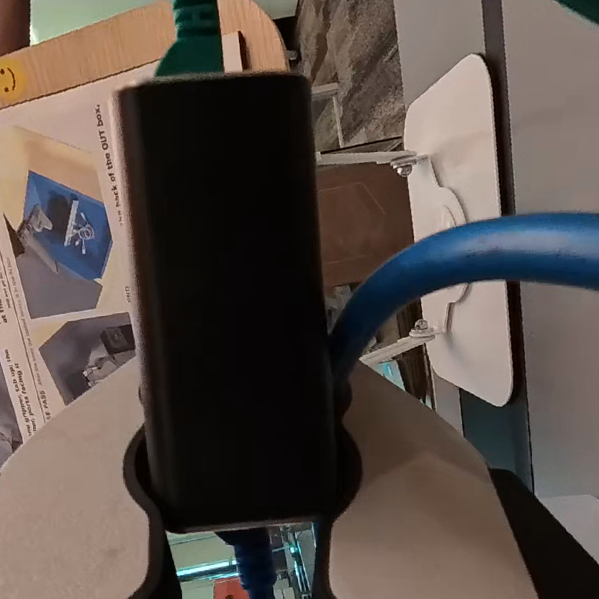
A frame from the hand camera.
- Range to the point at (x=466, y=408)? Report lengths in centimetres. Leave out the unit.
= 48.3
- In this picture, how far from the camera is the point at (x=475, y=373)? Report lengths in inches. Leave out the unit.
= 17.5
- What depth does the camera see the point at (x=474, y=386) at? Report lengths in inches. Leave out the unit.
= 17.8
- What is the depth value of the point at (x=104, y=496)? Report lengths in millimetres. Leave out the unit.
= 81
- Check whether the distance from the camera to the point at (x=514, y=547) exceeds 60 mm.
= yep
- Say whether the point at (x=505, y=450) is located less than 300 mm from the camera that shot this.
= nope
